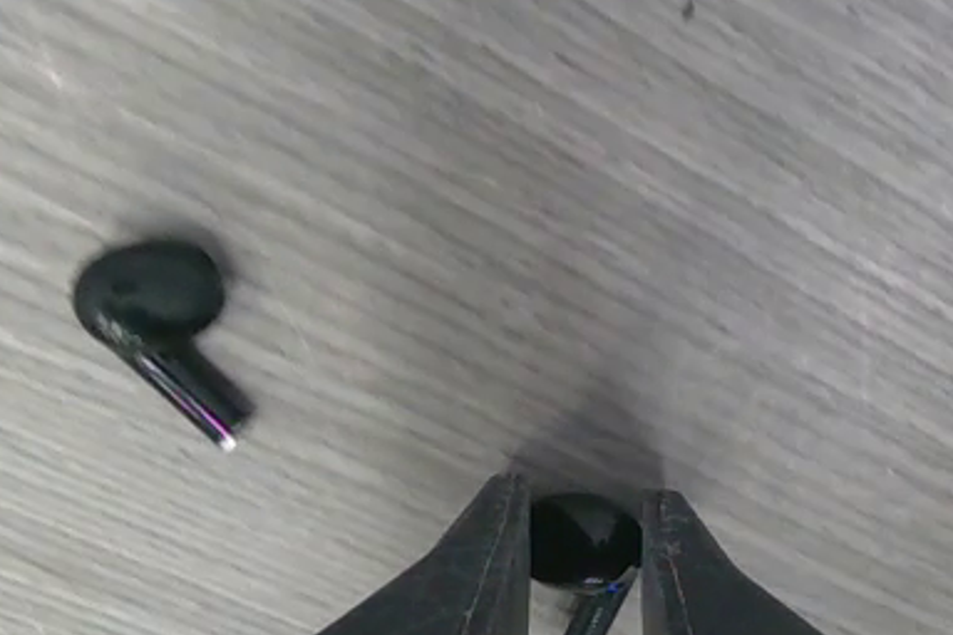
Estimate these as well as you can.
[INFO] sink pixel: Can't see any sink.
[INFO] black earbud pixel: (x=586, y=544)
